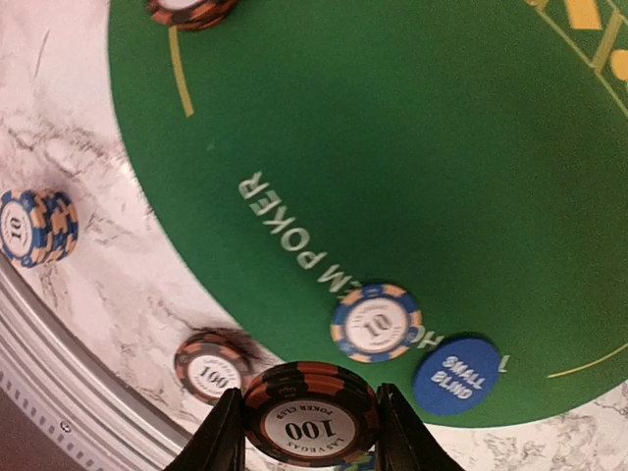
the spot at (339, 169) observed depth	13.6cm.
the spot at (538, 369)–the spot at (480, 94) distance	15.1cm.
the spot at (480, 94) distance to camera	12.6cm.
extra camera distance the spot at (53, 345) compared to the spot at (428, 130)	4.2cm.
the spot at (363, 368)–the spot at (53, 345) distance	19.8cm.
